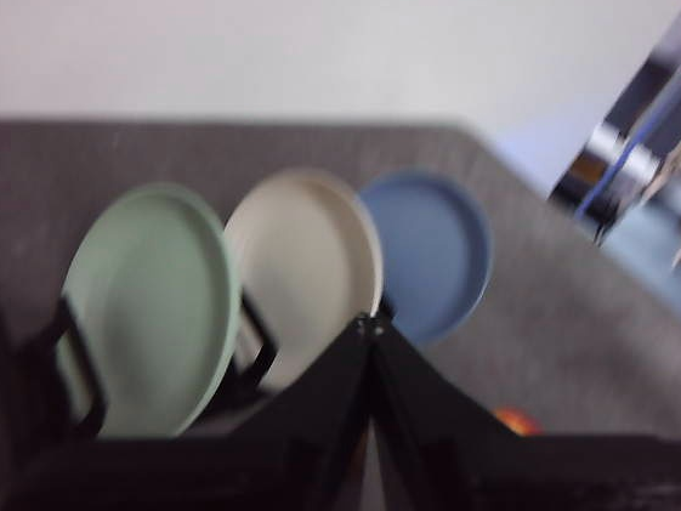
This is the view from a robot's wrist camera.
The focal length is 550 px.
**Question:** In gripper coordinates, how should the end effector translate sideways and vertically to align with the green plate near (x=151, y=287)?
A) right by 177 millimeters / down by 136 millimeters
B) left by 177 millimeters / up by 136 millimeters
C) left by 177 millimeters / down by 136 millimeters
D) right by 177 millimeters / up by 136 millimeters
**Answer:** C) left by 177 millimeters / down by 136 millimeters

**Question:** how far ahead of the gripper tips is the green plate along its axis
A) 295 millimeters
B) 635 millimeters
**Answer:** A) 295 millimeters

